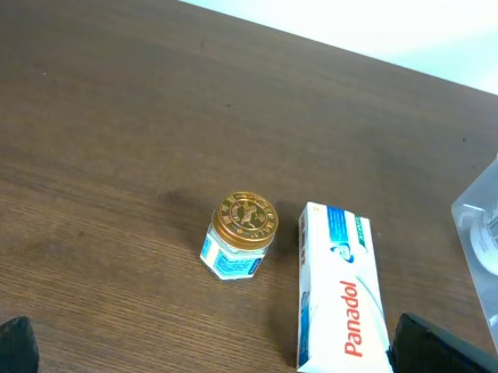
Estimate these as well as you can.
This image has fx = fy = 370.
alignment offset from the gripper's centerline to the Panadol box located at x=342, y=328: Right by 0.073 meters, then down by 0.088 meters
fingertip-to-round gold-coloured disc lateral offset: Right by 0.017 meters
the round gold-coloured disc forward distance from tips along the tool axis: 0.127 meters
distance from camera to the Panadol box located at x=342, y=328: 0.216 meters
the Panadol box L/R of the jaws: Right
